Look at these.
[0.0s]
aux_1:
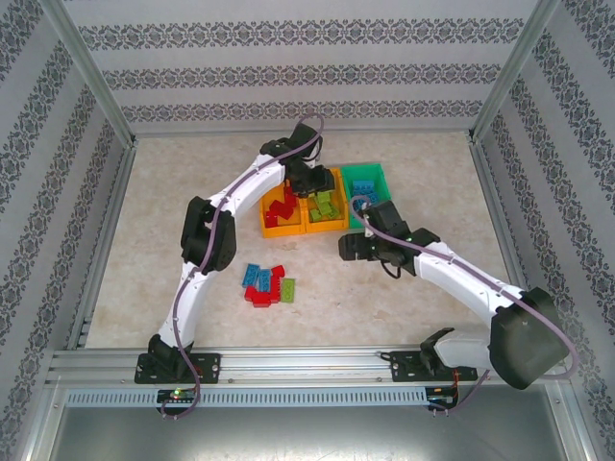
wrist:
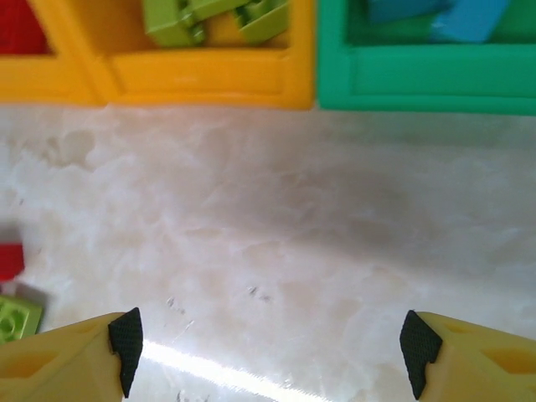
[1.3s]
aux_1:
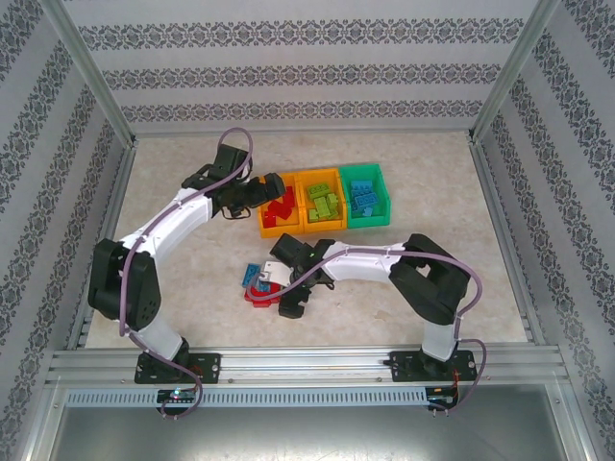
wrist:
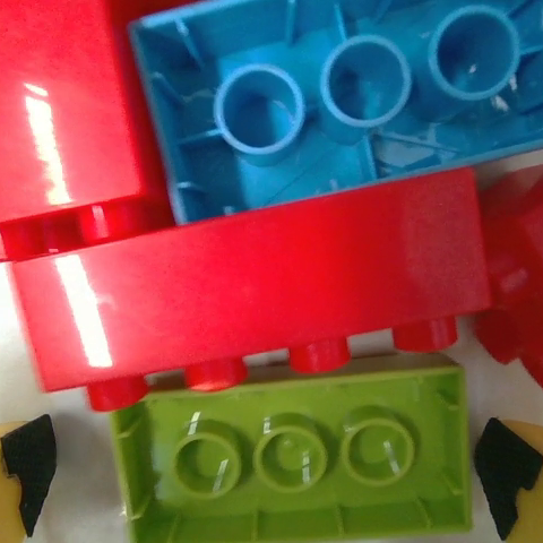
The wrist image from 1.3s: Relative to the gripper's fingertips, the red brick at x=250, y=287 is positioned 0cm left, 4cm up and 2cm back.
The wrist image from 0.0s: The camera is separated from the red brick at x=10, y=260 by 22cm.
